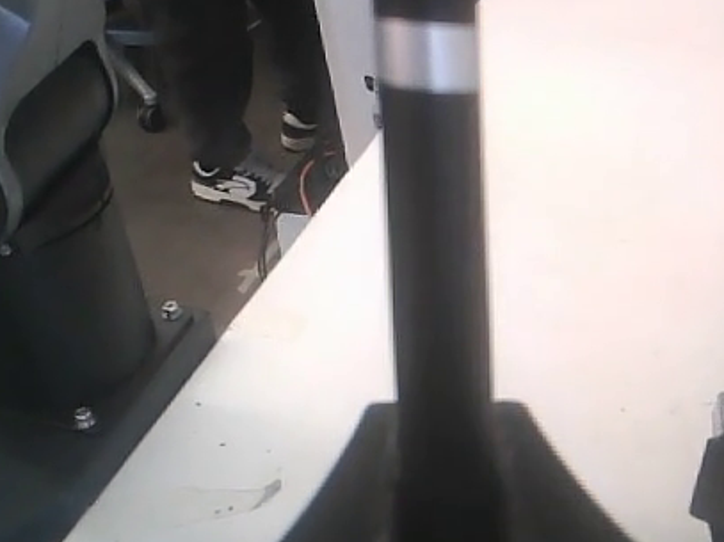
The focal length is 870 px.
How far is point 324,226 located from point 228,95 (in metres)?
1.536

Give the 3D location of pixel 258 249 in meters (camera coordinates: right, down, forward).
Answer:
(-0.231, -0.049, 1.993)

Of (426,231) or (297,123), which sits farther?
(297,123)

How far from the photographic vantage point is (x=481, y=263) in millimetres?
89

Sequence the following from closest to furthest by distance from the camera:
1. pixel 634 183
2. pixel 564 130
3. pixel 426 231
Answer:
pixel 426 231, pixel 634 183, pixel 564 130

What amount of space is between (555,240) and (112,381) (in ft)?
0.827

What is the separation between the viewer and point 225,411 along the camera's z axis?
0.410 m

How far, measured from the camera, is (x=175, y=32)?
6.063 ft

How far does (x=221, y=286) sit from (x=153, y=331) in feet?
4.887

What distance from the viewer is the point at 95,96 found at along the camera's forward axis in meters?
0.369

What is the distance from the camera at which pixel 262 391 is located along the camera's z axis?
0.420 metres

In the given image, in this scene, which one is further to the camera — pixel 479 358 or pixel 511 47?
pixel 511 47

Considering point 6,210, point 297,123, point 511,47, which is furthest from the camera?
point 297,123

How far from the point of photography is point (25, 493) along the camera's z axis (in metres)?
0.371

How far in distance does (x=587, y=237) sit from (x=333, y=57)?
1263 mm

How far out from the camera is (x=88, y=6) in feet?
1.120

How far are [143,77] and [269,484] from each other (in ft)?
8.184

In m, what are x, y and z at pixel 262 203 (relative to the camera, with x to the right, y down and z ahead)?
(-0.237, -0.162, 2.112)

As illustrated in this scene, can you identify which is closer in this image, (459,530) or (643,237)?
(459,530)

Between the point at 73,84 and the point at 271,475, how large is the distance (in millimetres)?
177

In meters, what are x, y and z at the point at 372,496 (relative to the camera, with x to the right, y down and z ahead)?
(0.001, 0.024, 0.094)

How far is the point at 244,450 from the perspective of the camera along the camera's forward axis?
39.0cm

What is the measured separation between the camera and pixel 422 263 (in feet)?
0.285
